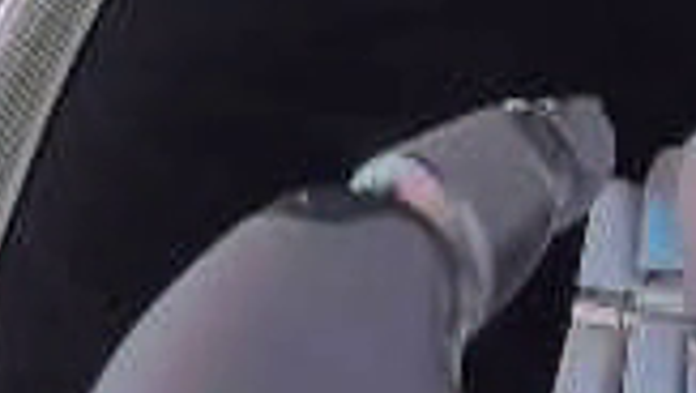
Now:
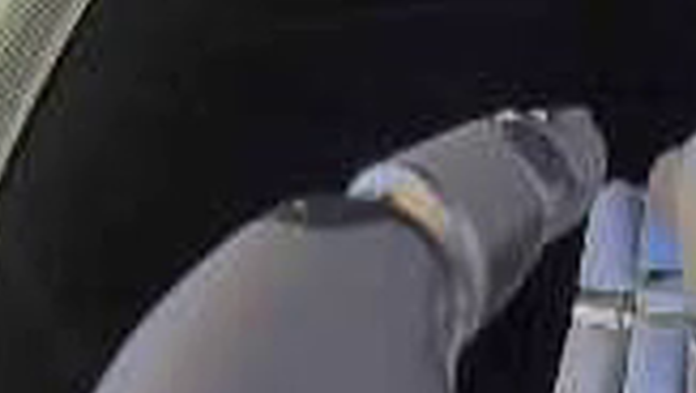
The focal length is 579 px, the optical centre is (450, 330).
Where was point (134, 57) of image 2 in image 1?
[150, 51]
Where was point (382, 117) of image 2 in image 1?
[400, 95]
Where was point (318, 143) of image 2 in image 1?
[333, 128]
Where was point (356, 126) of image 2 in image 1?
[371, 110]
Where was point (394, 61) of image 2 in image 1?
[411, 38]
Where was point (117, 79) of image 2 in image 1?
[134, 74]
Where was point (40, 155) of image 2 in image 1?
[61, 156]
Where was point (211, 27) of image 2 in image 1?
[225, 16]
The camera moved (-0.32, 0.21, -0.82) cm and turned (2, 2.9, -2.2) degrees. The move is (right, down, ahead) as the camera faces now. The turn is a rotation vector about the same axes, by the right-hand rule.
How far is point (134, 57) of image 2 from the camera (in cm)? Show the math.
In image 1: (150, 51)
Lens distortion: too large to triangulate
Estimated depth ≈ 111.8 cm
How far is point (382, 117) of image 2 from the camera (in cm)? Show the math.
In image 1: (400, 95)
Lens distortion: too large to triangulate
Estimated depth ≈ 79.2 cm
